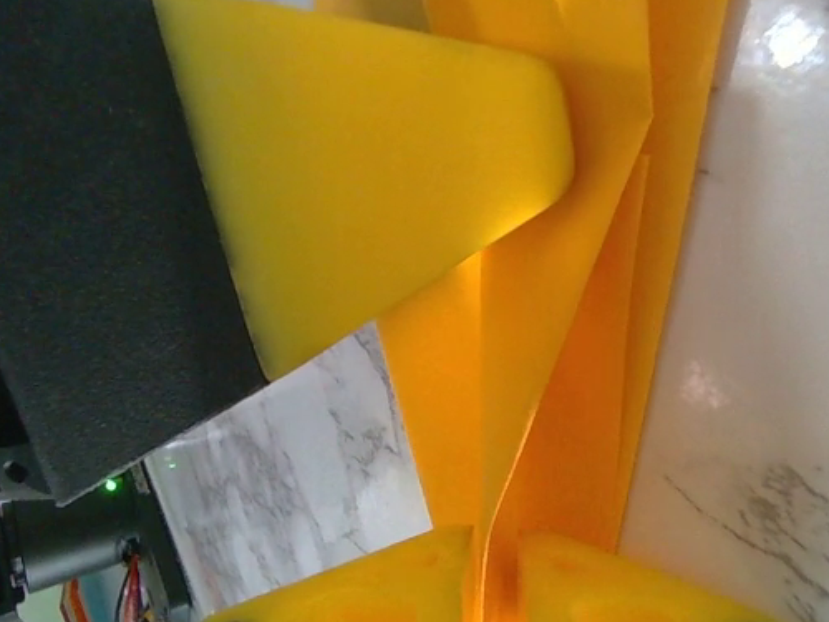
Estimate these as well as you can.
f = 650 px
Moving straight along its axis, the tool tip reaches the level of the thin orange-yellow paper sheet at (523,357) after 0.6 centimetres.
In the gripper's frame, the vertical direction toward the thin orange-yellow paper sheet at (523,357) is up.
